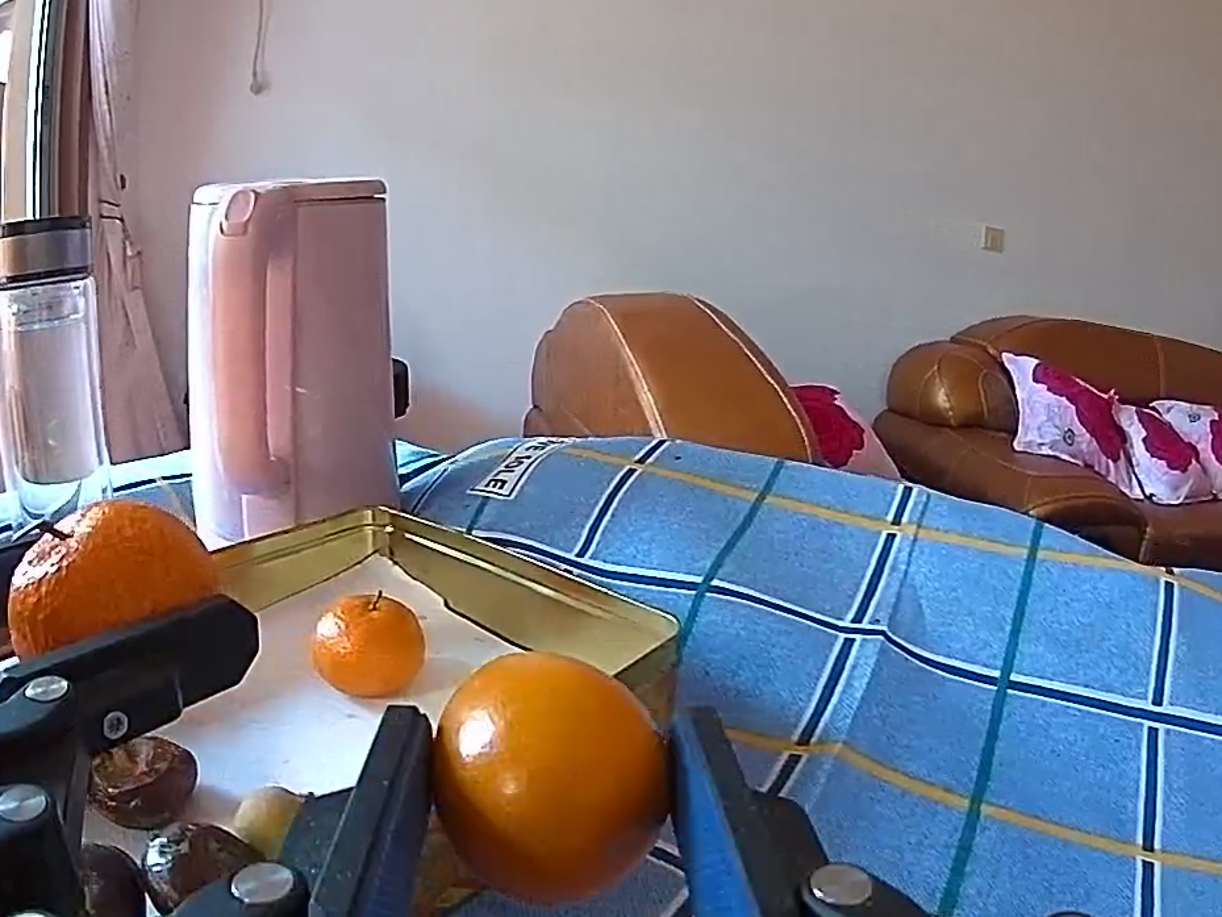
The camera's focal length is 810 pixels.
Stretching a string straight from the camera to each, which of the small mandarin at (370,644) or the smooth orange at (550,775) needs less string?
The smooth orange
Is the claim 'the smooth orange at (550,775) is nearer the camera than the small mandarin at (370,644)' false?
No
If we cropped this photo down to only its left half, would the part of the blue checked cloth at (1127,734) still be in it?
No
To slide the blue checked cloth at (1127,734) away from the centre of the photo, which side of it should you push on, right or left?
Left
